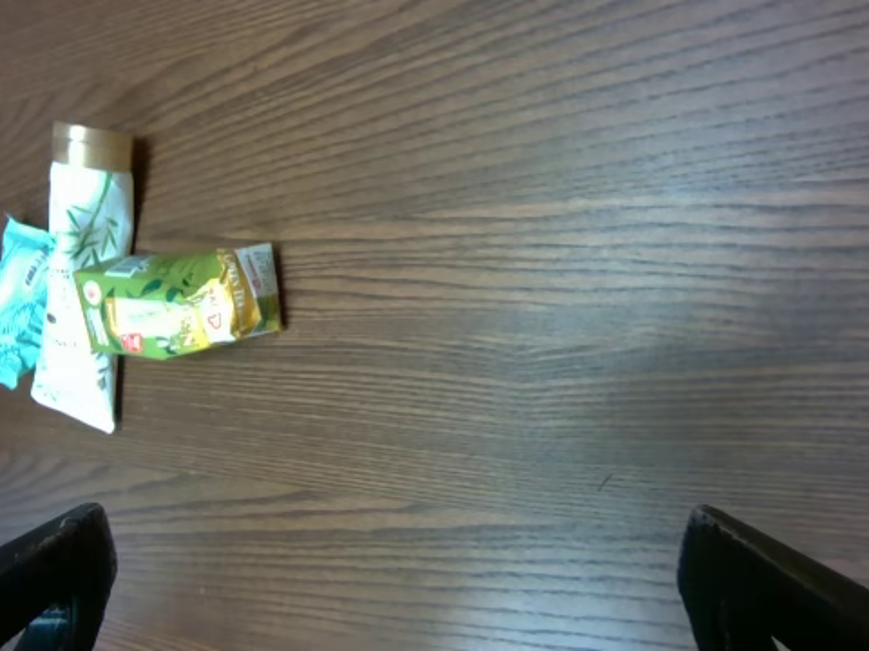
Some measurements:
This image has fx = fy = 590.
Would the right arm have the shorter reach to the green tea packet at (171, 306), if arms stood at the photo's left and right edges?
A. yes
B. no
Answer: B. no
With x counting up from the image's left edge, would assigning the green tea packet at (171, 306)'s x to the teal packet at (6, 322) by mistake give an x that is too large or too small?
A. too small
B. too large
Answer: B. too large
With sorted(objs, key=lambda o: o.x), would the teal packet at (6, 322) appear before or after a detection at the image's centre column?
A. after
B. before
Answer: B. before
